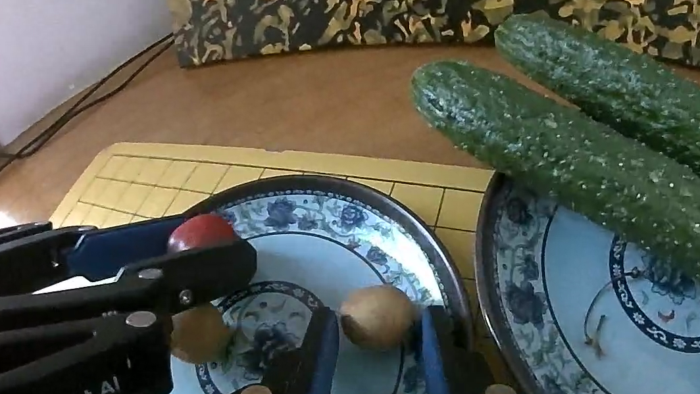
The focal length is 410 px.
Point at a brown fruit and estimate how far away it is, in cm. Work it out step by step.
Pixel: (378, 317)
Edges: (360, 346), (391, 287)
Apparent span = √((391 - 360)² + (346 - 287)²) = 67 px
True span ≈ 2.0 cm
Depth = focal length × true span / apparent span = 410 × 2.0 / 67 = 12.2 cm
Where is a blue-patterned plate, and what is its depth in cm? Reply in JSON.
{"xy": [594, 320], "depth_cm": 12.5}
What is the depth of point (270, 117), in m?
0.246
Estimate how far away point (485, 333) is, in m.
0.135
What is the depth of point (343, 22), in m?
0.277
